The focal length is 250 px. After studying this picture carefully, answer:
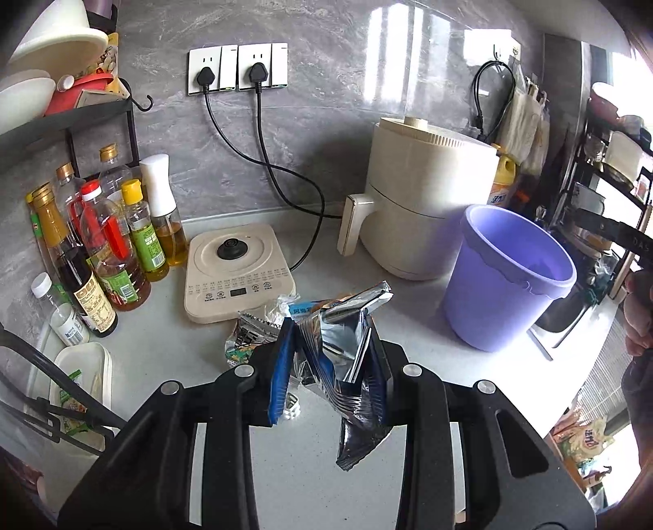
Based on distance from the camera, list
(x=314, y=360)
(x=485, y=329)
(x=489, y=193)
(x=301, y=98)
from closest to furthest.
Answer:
(x=314, y=360), (x=485, y=329), (x=489, y=193), (x=301, y=98)

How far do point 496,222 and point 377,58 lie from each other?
0.382m

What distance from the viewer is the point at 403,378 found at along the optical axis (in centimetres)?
7.2

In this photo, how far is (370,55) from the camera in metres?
0.362

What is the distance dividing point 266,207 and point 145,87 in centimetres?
36.0

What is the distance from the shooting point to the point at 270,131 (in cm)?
41.3

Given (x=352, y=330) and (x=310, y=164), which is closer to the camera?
(x=352, y=330)

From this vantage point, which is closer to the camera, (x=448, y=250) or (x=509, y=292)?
(x=509, y=292)

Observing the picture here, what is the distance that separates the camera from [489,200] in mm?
589

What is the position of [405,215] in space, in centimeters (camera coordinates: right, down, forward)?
(12.1, -6.9, 36.2)

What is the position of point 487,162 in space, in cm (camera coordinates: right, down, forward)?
(25.0, -15.2, 30.8)

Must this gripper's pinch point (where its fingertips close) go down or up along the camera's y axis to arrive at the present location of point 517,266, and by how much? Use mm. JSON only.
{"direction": "up", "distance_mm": 29}

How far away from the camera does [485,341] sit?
293mm

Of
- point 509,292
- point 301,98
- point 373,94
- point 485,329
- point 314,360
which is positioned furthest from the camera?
point 373,94

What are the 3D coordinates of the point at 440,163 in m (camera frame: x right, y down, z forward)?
(0.155, -0.132, 0.297)

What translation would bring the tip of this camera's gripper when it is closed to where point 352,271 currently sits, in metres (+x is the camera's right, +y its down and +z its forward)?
(0.048, -0.017, 0.314)

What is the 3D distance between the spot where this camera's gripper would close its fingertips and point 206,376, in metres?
0.228

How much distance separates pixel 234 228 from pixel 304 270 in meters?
0.174

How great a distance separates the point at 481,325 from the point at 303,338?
28.9 centimetres

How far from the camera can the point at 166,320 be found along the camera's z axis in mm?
324

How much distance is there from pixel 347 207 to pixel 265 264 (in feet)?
0.533

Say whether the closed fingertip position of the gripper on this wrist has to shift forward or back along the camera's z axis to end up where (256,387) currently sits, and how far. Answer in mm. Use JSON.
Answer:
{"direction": "back", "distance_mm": 58}

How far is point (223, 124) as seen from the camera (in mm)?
375

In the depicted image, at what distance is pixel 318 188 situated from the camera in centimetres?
51.1

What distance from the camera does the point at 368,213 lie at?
1.322 feet

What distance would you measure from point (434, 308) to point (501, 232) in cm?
17.7

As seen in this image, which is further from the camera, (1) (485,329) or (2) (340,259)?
(2) (340,259)
